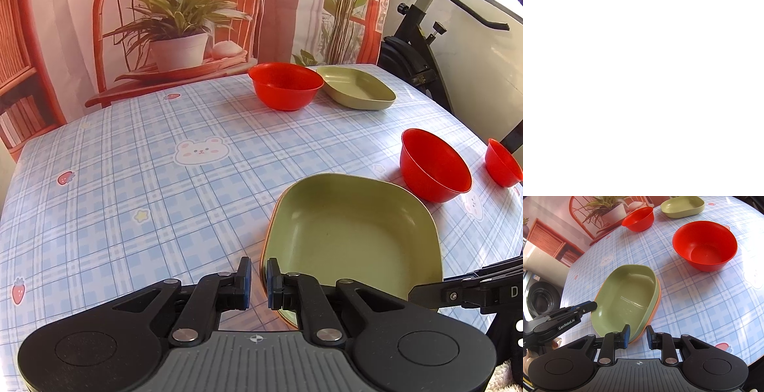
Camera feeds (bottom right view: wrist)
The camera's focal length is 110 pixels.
Distance of the orange plate @ (655, 307) from the lens? Answer in millimetres. Use a full sentence.
Answer: From the viewpoint of this photo, the orange plate @ (655, 307) is 153 mm away.
Checking: how far is the red bowl @ (705, 245) from my camera right now? Answer in millimetres. Use a full sentence.
Answer: The red bowl @ (705, 245) has a depth from the camera of 181 mm.
How far off is pixel (726, 303) from whoever took this picture? Answer in millimetres. Use a full sentence.
Answer: The depth of pixel (726, 303) is 139 mm.
Judge whether pixel (626, 311) lies more than 500 mm away from the camera. (yes/no)
Answer: No.
Depth to pixel (645, 215), please. Answer in millimetres. Use a full sentence.
Answer: The estimated depth of pixel (645, 215) from the camera is 304 mm.
what is distance of pixel (547, 263) to the camera
Answer in millimetres. Use a full sentence.
Answer: Pixel (547, 263) appears at a camera distance of 928 mm.
